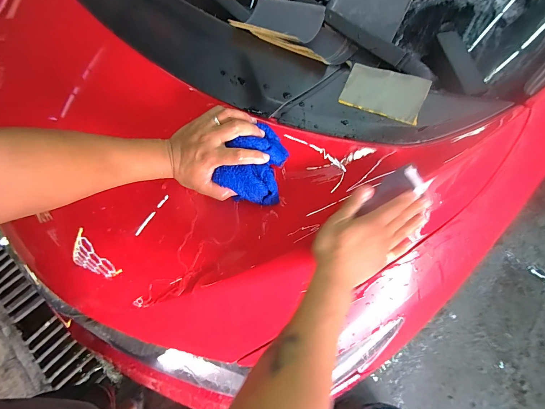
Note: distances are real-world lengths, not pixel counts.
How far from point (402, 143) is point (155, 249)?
1.421ft

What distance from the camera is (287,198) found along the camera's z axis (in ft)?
1.492

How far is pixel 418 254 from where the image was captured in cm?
45.1

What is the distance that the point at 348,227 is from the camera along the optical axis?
1.190 ft

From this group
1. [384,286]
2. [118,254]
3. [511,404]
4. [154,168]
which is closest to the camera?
[154,168]

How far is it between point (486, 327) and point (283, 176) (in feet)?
4.285

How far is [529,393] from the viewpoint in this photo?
3.807 feet

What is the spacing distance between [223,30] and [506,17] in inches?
18.50

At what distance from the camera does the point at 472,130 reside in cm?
42.2

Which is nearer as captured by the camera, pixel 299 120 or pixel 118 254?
pixel 299 120

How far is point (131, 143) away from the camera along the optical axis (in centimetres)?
38.2

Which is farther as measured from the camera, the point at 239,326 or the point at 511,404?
the point at 511,404

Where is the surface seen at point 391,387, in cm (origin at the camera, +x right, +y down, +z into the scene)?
(45.9, 71.1, 112.4)

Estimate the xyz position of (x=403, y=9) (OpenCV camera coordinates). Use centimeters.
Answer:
(22.3, -33.3, 49.6)

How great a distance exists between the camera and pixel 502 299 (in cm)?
129.1

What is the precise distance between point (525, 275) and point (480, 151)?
4.318 feet

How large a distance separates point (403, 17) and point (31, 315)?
1796mm

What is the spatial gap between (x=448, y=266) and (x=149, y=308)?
0.512 metres

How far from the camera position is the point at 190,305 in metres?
0.468

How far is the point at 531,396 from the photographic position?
116.0 centimetres

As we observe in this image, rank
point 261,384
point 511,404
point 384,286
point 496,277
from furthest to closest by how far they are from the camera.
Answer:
point 496,277 → point 511,404 → point 384,286 → point 261,384

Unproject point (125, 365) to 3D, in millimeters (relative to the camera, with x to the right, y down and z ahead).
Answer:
(-335, 368, 629)

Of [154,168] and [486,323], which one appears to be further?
[486,323]
